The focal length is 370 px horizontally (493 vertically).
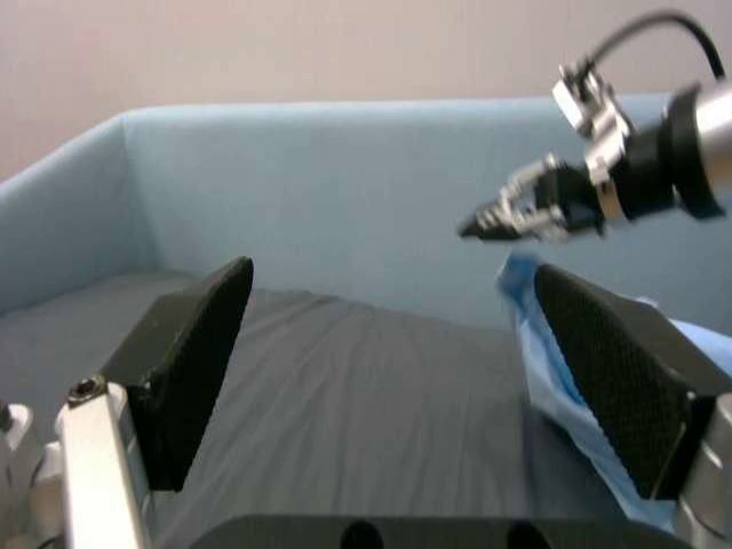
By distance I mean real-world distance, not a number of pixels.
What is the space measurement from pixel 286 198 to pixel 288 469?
61.2cm

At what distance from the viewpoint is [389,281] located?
0.896 meters

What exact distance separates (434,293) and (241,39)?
2.513 feet

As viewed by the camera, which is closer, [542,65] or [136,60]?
[542,65]

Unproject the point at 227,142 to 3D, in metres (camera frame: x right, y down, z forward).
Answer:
(-0.366, -0.270, 0.986)

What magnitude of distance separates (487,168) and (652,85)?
1.218 ft

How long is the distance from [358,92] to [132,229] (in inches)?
29.46

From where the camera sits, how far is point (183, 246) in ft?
3.589

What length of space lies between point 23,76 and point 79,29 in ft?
1.083

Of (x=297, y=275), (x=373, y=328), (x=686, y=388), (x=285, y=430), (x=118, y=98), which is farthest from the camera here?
(x=118, y=98)

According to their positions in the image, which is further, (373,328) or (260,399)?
(373,328)

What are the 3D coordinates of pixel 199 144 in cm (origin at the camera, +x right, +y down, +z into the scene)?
(-45.3, -27.3, 101.6)

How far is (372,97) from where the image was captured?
3.186 feet

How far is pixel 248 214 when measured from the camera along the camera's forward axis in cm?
100.0

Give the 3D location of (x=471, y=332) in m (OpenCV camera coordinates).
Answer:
(0.207, 0.080, 0.712)

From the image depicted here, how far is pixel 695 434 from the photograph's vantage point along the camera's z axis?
7.6 cm

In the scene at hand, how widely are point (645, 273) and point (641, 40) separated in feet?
1.204

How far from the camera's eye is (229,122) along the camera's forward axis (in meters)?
0.976

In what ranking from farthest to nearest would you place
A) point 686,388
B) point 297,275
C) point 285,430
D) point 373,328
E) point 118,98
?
1. point 118,98
2. point 297,275
3. point 373,328
4. point 285,430
5. point 686,388

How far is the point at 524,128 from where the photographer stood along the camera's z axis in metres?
0.752

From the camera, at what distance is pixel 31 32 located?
4.199ft

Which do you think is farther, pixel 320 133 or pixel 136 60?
pixel 136 60

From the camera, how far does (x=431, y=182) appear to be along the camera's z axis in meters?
0.827
